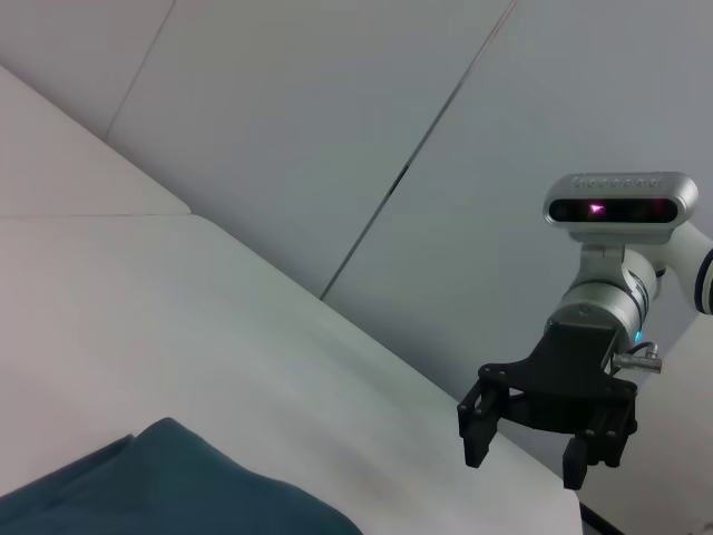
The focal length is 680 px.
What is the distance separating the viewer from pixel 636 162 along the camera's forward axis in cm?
80.9

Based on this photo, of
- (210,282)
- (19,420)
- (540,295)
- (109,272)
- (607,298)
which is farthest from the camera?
(540,295)

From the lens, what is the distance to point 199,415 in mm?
492

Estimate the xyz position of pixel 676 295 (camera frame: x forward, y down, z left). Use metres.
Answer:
(0.812, 0.028, -0.388)

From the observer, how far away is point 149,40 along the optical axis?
0.936m

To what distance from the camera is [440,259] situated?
88.4 centimetres

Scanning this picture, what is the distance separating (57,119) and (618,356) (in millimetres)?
766

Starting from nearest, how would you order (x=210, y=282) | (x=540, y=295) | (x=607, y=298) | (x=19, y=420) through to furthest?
(x=19, y=420) → (x=607, y=298) → (x=210, y=282) → (x=540, y=295)

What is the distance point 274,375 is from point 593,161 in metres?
0.474

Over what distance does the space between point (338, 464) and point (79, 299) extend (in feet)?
0.795

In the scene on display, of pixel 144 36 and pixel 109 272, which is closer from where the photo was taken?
pixel 109 272

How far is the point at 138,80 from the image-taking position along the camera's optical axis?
948 mm

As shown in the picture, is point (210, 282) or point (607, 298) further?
point (210, 282)

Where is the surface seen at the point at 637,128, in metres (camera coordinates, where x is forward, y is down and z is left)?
(0.805, -0.169, -0.339)

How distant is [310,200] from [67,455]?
57.7 centimetres

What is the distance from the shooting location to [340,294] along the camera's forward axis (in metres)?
0.923

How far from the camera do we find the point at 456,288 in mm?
885

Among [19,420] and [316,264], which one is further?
[316,264]

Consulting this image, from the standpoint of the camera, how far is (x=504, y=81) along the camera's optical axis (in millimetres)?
834

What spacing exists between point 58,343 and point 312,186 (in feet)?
1.620

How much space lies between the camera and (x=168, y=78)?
93.7 centimetres

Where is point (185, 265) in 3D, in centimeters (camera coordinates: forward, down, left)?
(72.1, -0.7, 17.4)

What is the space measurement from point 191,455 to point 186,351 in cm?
20.2
